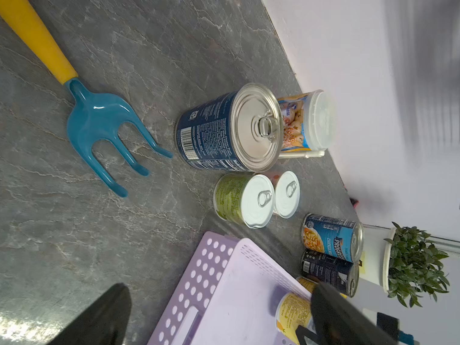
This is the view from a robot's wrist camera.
Prompt: With respect to the gripper, is the yellow handle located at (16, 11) located on the left or on the right?
Response: Left

Prompt: tcp to the yellow handle along the approach axis, how far
In centimetres, please.
Response: 13.6 cm

Prompt: How much should the hand move in the plane normal to the approach direction to point right at the blue garden fork located at (101, 111) (centimetres)?
Response: 11.8 cm to the left, then 5.2 cm up

Prompt: By how much should the gripper move forward to bring its tips level with the pale-lidded can located at (229, 131) (centimetres)?
Response: 12.7 cm

Prompt: What is the depth gap between the gripper fingertips and the blue garden fork located at (101, 111), along the approach direction only (centimetres)?
Response: 15.1 cm

Prompt: In gripper terms, how much left/right and up/down until the tool tip points at the pale-lidded can located at (229, 131) (centimetres)?
Response: 1.2 cm to the right, then 3.8 cm up

